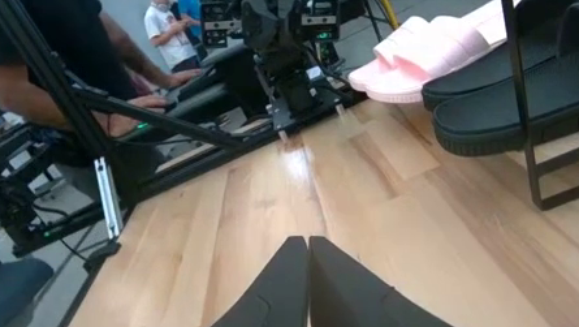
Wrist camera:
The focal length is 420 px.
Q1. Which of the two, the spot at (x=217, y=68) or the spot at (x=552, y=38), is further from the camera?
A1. the spot at (x=217, y=68)

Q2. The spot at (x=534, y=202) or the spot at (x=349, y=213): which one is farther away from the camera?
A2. the spot at (x=349, y=213)

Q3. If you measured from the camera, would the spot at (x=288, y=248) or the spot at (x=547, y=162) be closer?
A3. the spot at (x=288, y=248)

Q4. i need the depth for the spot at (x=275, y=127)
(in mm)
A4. about 739 millimeters

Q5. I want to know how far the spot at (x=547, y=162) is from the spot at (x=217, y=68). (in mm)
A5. about 914 millimeters

